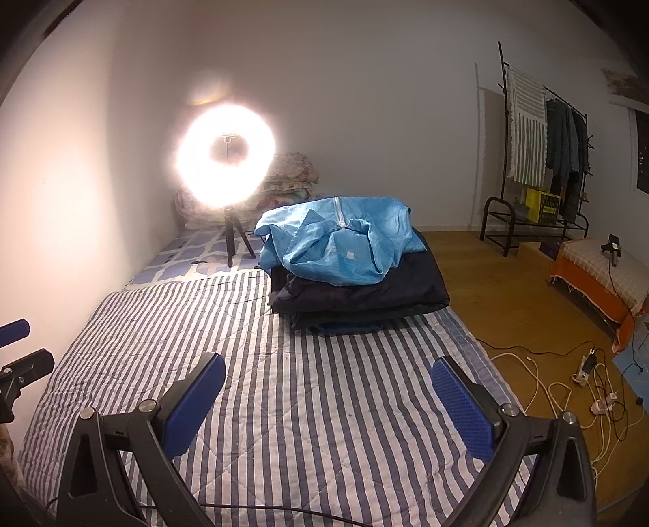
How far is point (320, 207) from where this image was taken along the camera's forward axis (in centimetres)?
59.3

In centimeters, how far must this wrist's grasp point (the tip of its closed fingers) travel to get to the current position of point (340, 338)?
37.7

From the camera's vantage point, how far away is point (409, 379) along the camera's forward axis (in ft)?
1.290

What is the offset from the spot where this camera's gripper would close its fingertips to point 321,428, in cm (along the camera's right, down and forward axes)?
(-1.0, 18.1, 19.2)

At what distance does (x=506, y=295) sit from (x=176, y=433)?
1.496 metres

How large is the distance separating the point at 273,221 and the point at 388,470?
50.1 centimetres

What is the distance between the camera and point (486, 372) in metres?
0.398

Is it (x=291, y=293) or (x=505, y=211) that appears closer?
(x=291, y=293)

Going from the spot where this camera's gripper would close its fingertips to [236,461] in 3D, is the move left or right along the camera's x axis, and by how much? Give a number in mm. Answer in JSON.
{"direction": "left", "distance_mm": 131}

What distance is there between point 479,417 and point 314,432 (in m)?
0.314

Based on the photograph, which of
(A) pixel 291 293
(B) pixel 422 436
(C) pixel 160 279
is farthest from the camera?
(C) pixel 160 279

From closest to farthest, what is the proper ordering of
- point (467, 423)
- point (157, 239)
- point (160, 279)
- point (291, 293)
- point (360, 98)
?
point (467, 423)
point (291, 293)
point (160, 279)
point (157, 239)
point (360, 98)

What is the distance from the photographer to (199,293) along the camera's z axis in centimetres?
68.5

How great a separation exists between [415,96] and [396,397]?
194.3cm

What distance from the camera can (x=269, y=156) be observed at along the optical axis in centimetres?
74.8

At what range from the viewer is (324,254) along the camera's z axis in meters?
0.438

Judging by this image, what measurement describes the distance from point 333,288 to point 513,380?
0.788 meters

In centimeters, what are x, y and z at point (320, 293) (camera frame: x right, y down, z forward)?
(-1.2, 2.3, 42.1)

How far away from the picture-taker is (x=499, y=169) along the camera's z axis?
5.634 ft

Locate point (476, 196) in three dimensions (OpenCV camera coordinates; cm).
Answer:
(132.2, -74.0, 184.9)

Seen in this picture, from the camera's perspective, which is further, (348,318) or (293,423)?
(348,318)

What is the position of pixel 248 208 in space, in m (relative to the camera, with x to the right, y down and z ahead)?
(-0.452, -0.409, 1.348)

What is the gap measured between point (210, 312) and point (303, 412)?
391 mm

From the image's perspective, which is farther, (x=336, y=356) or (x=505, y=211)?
(x=505, y=211)

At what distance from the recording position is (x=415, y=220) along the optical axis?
6.400 ft

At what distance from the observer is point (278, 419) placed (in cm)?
33.7

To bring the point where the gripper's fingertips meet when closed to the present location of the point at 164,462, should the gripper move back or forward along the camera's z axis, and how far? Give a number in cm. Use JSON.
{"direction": "back", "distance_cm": 8.7}
